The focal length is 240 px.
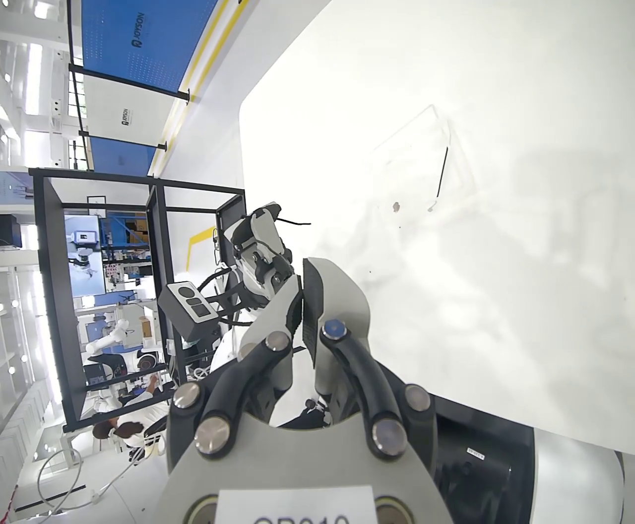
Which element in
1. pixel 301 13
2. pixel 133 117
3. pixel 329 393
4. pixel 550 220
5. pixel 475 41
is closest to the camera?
pixel 329 393

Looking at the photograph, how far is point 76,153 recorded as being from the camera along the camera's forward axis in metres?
3.552

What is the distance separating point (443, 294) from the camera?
0.277 meters

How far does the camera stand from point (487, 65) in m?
0.217

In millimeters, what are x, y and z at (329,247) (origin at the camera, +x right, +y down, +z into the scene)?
(32, -20, 417)

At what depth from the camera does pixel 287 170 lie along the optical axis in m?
0.494

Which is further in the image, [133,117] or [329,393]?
[133,117]

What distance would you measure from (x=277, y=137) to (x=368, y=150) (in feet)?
0.850

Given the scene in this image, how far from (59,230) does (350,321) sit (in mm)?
1054

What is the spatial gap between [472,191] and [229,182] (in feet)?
6.821

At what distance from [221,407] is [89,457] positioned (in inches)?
188.90

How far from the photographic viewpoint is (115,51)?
1.844 m

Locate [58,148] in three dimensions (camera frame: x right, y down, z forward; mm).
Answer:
(-3985, -1773, 3428)

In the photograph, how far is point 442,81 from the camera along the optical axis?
0.253 metres

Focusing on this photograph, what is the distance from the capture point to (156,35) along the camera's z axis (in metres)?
1.817

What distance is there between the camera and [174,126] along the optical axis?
303.7 cm

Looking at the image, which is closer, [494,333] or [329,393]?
[329,393]

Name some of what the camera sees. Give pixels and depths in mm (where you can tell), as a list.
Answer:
- thin black strip (442,173): 265 mm
- faint clear sheet (426,134)
